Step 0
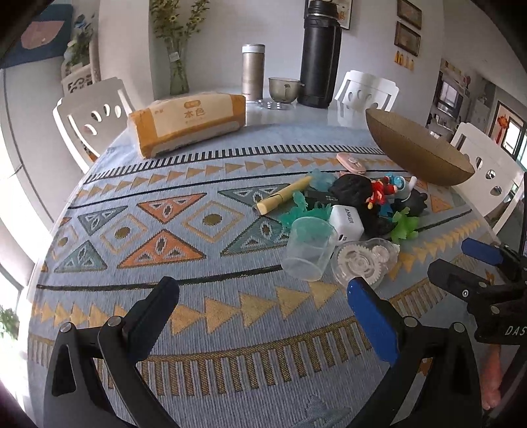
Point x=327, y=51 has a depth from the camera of 16.2 in.
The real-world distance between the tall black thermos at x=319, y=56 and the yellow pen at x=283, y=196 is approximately 20.9 in.
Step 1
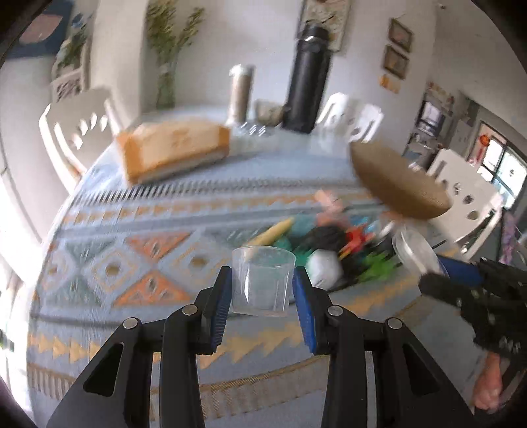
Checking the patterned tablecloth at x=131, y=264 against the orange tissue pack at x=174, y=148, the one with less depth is the patterned tablecloth.
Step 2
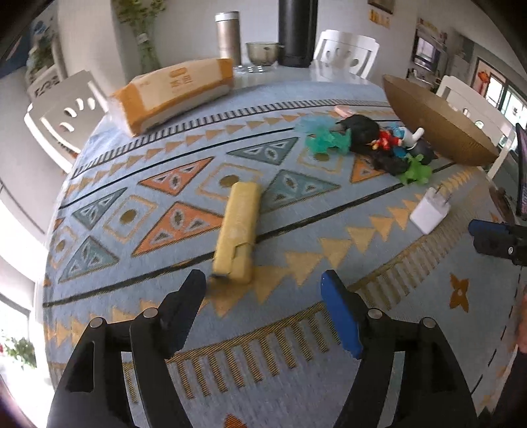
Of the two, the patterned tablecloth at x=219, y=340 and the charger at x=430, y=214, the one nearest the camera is the patterned tablecloth.
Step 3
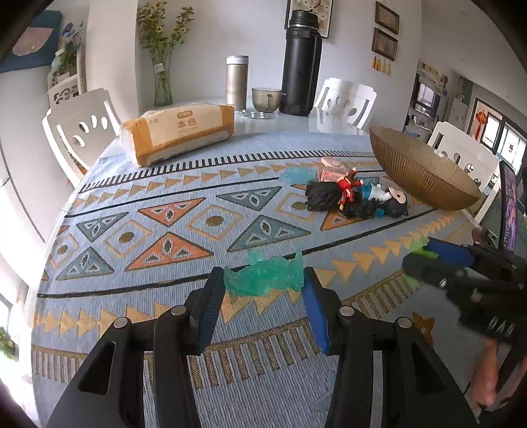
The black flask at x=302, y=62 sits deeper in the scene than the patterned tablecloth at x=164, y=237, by 11.5 in.
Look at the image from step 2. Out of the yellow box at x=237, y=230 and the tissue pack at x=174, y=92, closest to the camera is the yellow box.
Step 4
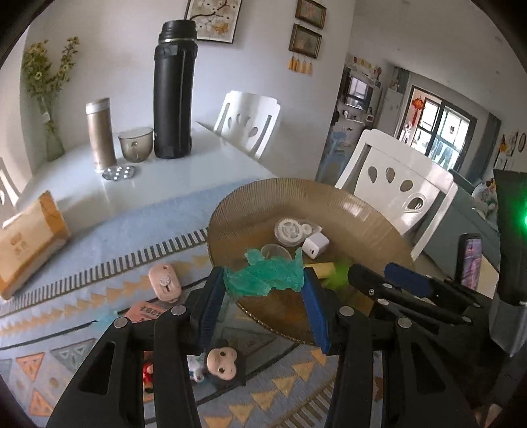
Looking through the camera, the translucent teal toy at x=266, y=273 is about 4.3 in away.
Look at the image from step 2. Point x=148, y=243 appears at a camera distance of 5.4 in.
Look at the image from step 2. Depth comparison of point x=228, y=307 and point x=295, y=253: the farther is point x=295, y=253.
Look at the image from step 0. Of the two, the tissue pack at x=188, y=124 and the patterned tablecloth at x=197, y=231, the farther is the tissue pack.
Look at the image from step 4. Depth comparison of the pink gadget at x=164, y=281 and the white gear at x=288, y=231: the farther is the white gear.
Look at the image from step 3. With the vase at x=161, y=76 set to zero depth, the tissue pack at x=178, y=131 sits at -14.2 in.
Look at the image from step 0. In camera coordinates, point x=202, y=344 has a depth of 4.4 in.
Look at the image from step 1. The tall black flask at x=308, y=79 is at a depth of 19.1 in.
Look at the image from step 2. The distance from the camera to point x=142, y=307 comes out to 4.3 in.
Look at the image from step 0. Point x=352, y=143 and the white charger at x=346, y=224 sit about 10.8 in from each other.
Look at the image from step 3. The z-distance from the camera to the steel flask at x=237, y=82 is 20.2 in.
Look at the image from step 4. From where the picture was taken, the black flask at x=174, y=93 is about 14.8 in away.
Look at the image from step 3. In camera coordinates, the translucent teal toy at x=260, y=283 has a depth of 4.2 in.
